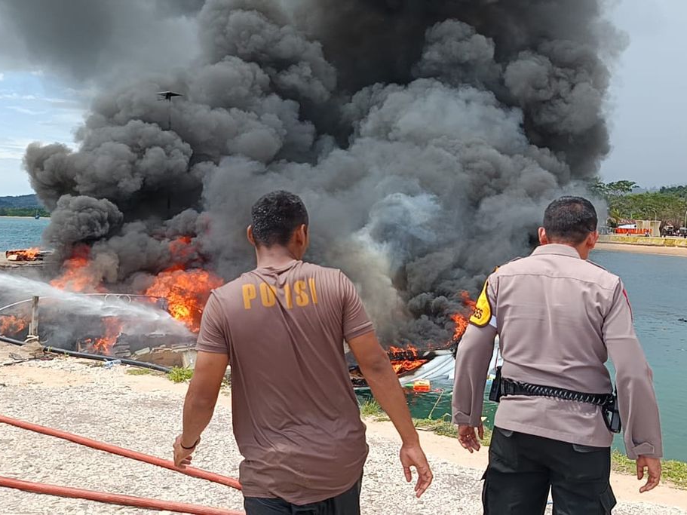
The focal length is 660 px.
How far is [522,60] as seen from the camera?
28.8 meters

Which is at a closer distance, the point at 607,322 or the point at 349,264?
the point at 607,322

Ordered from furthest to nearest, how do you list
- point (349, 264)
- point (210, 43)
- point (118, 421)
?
1. point (210, 43)
2. point (349, 264)
3. point (118, 421)

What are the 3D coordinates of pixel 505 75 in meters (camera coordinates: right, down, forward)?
(7.11, -8.01, 28.91)

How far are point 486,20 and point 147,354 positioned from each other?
23163 millimetres

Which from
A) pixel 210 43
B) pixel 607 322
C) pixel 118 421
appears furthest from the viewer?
pixel 210 43

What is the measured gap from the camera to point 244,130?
2925 centimetres

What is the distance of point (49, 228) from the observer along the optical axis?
26.2 m

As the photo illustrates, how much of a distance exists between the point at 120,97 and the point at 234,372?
97.9 ft

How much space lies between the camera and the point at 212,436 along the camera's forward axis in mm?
6758

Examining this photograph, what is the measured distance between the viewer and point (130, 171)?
27.5 metres

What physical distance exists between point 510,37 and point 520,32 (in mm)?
477

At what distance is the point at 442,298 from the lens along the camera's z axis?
23.0 m

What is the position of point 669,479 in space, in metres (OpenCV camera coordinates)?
(3.15, 2.15, 6.38)

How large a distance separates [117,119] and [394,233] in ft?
47.0

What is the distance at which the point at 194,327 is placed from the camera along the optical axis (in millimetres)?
22829

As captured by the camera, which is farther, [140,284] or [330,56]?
[330,56]

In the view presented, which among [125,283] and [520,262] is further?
[125,283]

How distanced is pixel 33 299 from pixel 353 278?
44.2 ft

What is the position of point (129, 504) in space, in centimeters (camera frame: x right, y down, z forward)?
(-156, 180, 478)

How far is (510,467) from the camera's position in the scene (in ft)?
10.00

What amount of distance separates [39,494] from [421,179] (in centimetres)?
2165

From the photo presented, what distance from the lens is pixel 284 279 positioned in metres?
2.57
